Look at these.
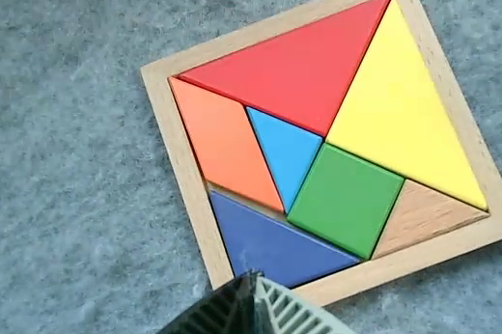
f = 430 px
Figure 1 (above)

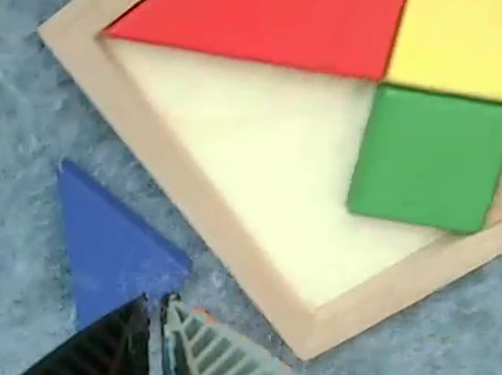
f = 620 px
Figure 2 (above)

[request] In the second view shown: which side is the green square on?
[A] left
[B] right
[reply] [B]
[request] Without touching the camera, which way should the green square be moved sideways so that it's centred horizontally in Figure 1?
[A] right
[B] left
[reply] [B]
